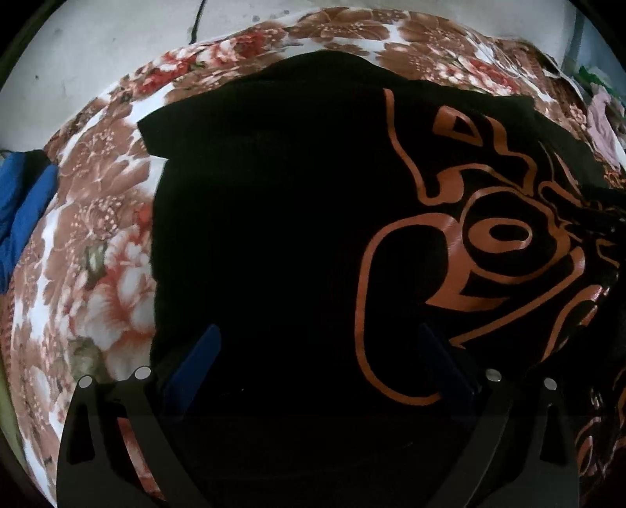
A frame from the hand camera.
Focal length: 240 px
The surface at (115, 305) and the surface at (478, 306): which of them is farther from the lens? surface at (115, 305)
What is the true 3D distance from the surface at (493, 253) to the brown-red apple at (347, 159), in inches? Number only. Brown-red apple not found.
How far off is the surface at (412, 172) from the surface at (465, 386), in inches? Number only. 4.2
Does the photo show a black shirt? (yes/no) Yes.
